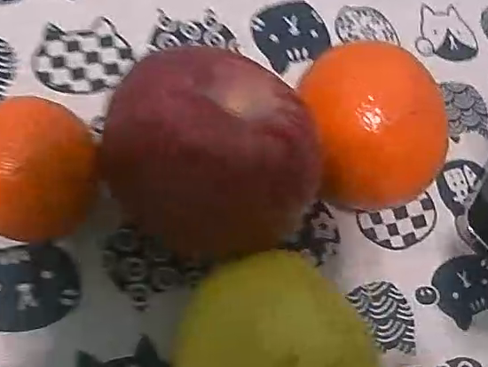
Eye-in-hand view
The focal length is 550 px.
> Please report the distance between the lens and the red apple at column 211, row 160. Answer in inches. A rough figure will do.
About 6 inches.
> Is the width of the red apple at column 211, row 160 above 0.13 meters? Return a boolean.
False
